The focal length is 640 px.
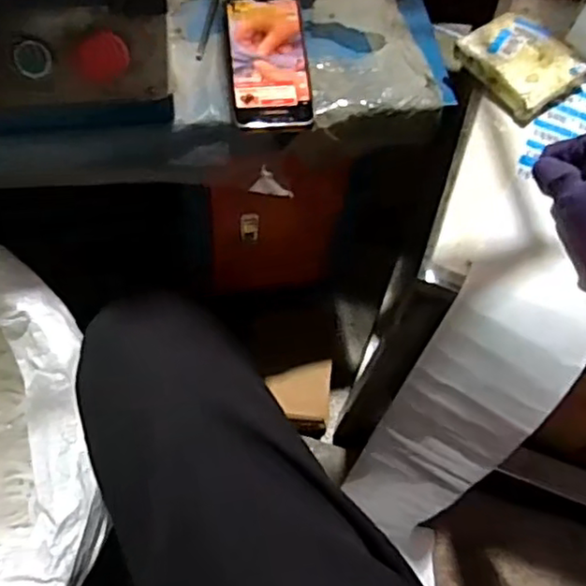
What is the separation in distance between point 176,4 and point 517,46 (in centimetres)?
33.9

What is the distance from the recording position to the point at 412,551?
86.3 cm

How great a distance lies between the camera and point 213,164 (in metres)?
0.645

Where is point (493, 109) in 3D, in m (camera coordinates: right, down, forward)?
(0.186, -0.172, 0.614)

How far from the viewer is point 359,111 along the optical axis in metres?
0.629

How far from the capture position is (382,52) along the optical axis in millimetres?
649

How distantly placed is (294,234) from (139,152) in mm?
335

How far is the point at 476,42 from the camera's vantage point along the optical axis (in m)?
0.613

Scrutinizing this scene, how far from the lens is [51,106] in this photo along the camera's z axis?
21.92 inches

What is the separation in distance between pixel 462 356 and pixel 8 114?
17.82 inches

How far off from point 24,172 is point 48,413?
23.8 cm

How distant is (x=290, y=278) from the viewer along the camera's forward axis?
971mm

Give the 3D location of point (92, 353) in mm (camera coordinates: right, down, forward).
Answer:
(-155, 46, 482)

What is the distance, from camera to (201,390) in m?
0.452

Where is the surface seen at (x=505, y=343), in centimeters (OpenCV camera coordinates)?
(17.0, 4.0, 53.3)

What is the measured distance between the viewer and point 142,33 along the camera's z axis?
53.3cm

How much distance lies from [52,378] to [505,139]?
0.485 meters

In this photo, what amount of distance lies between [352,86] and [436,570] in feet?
2.098
